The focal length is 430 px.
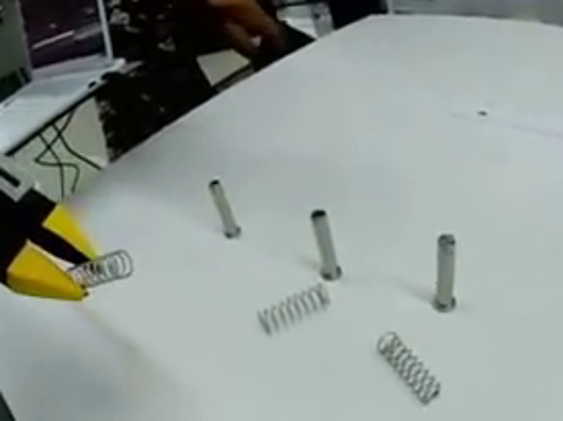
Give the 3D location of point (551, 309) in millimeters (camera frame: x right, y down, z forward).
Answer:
(189, 61, 252)

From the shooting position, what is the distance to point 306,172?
47.5 cm

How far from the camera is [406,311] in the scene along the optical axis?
0.937 feet

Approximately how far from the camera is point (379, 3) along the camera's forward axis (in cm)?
410.1

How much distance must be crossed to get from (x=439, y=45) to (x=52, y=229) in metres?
0.787

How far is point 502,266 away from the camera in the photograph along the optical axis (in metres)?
0.296

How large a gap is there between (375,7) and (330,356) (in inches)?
180.49

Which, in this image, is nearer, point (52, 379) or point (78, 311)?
point (52, 379)

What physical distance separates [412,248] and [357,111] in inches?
11.68

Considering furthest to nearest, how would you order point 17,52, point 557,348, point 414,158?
point 17,52, point 414,158, point 557,348

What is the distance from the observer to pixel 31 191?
0.782 feet

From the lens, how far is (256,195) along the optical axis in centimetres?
46.0

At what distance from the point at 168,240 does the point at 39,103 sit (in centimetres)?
33.5

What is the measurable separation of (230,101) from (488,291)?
586 mm

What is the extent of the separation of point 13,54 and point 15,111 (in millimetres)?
5624

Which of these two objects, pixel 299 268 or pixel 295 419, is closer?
pixel 295 419

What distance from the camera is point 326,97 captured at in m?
0.654

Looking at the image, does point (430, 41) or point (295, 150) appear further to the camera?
point (430, 41)

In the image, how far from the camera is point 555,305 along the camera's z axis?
0.831ft

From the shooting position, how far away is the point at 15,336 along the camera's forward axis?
35.7cm

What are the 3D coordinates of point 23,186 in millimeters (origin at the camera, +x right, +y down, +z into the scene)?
(-160, -19, 237)

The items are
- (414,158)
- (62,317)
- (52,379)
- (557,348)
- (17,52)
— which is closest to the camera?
(557,348)

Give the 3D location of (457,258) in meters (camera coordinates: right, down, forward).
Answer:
(0.137, 0.034, 0.315)
